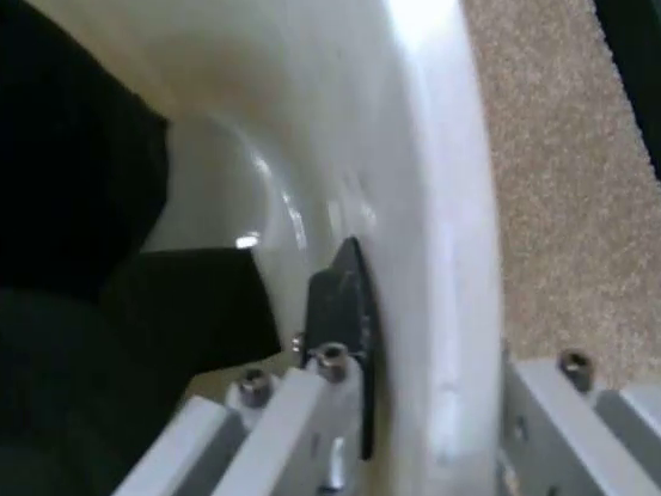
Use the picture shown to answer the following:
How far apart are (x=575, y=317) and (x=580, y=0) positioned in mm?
198

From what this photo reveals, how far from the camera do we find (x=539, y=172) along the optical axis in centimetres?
32.3

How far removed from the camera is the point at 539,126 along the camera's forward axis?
32.3 cm

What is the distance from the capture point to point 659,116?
0.300 metres

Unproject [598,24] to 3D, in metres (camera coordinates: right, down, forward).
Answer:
(0.222, -0.139, 0.318)

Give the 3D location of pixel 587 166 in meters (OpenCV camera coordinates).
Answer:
(0.216, -0.051, 0.322)

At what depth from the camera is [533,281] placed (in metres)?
0.324

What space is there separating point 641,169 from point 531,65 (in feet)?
0.370

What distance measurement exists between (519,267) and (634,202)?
10.4 cm

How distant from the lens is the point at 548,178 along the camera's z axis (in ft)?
1.060

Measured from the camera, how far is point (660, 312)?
321mm

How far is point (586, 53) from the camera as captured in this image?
0.319 metres

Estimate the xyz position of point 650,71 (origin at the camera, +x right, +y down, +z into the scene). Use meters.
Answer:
(0.247, -0.102, 0.294)

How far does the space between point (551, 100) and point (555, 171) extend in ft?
0.145

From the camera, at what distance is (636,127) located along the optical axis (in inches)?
12.52

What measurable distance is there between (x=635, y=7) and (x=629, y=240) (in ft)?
0.448

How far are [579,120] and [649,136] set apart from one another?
5.5 centimetres

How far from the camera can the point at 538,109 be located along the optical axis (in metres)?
0.323
